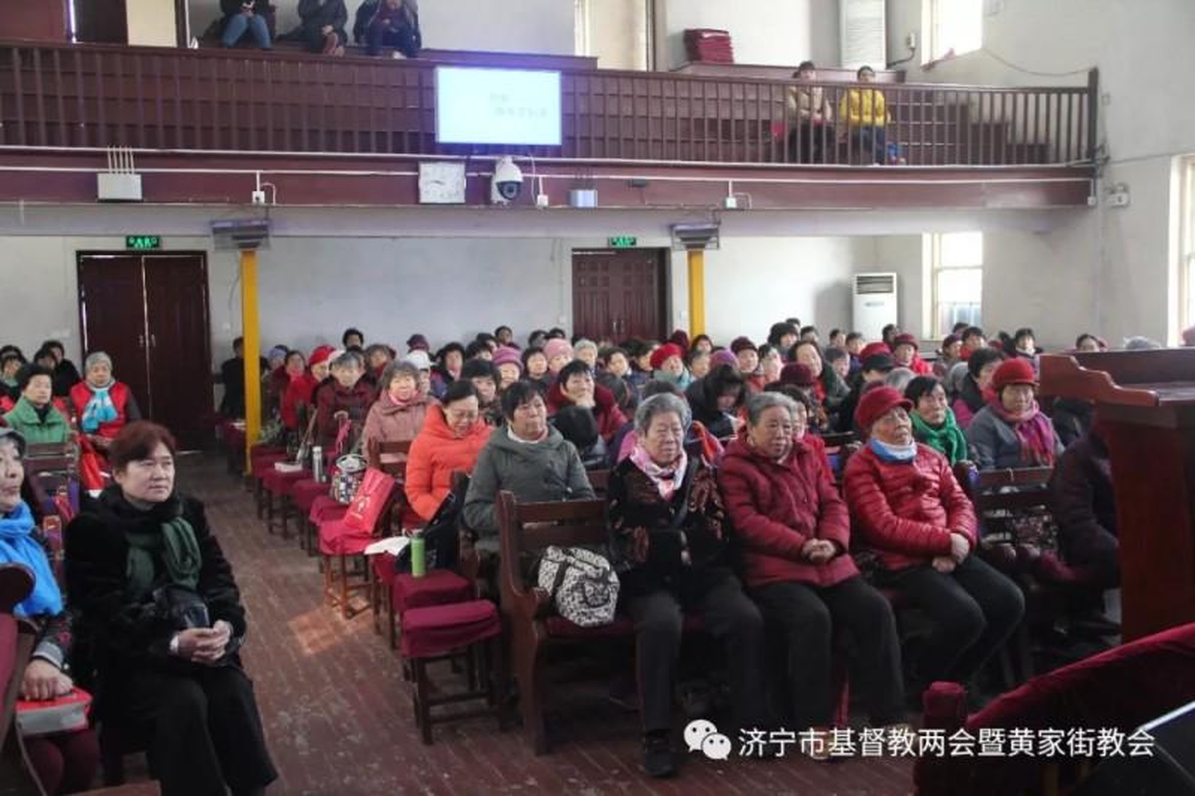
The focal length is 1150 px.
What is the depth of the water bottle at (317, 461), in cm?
719.5
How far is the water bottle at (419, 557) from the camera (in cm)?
461.7
